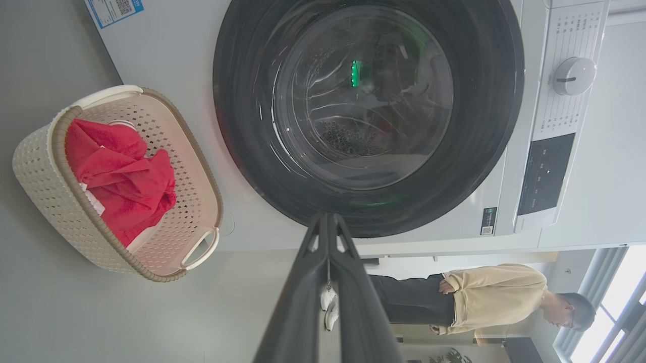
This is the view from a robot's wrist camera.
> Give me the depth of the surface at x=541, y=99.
Depth: 38.2 cm.
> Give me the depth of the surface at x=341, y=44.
Depth: 41.7 cm.
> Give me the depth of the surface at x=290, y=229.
Depth: 57.7 cm.
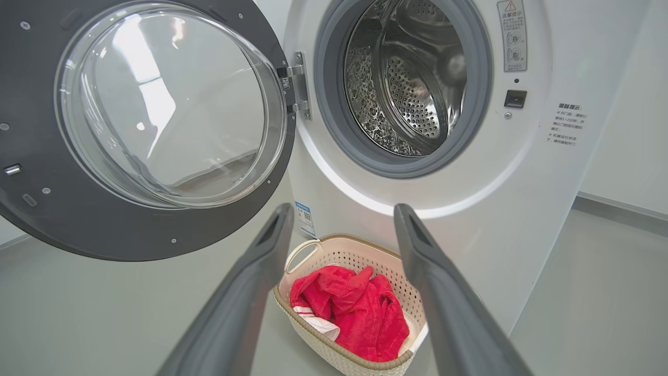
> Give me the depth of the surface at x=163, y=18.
Depth: 31.6 cm.
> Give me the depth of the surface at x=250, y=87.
Depth: 43.0 cm.
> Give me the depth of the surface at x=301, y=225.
Depth: 78.5 cm.
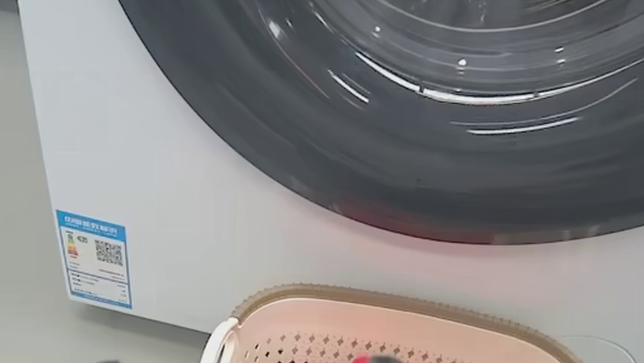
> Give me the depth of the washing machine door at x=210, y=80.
Depth: 42.8 cm.
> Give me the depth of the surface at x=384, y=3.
Depth: 42.6 cm.
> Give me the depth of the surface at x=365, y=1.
Depth: 42.5 cm.
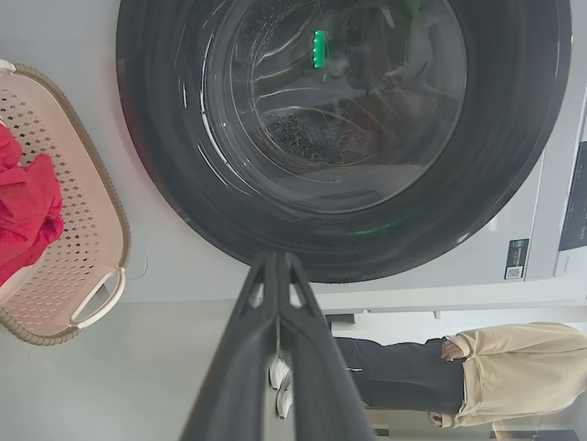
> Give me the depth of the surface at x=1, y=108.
Depth: 40.0 cm.
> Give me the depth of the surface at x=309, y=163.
Depth: 49.9 cm.
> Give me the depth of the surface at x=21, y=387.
Depth: 51.7 cm.
